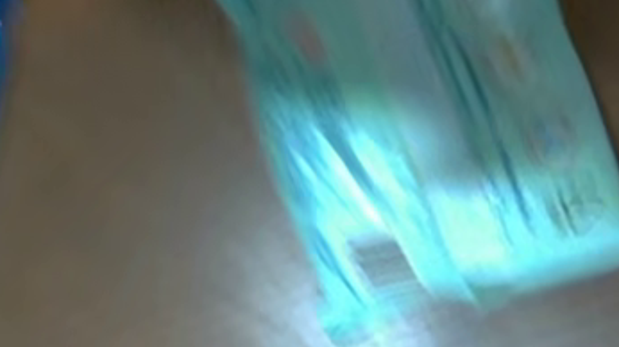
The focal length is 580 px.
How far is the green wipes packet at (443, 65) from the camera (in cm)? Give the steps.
Actual size ≈ 7.7 cm
Endpoints: (263, 136), (560, 20)
Size in the image = √((560 − 263)² + (136 − 20)²) = 319 px
Depth = focal length × actual size / size in the image = 580 × 7.7 / 319 = 14.0 cm
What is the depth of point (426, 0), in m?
0.138
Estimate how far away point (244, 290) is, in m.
0.178
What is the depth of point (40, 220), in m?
0.185
